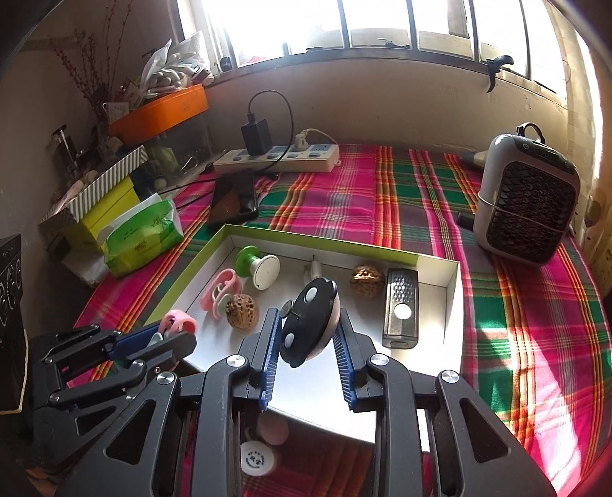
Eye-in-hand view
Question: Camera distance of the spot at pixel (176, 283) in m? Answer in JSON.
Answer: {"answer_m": 0.201}

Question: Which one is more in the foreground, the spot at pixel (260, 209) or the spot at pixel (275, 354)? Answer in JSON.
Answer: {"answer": "spot at pixel (275, 354)"}

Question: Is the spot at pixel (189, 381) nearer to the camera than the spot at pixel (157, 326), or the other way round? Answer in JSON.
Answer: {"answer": "spot at pixel (189, 381)"}

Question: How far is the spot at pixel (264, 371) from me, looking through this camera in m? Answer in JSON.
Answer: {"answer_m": 0.075}

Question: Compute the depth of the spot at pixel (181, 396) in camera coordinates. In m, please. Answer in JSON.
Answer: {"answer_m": 0.062}

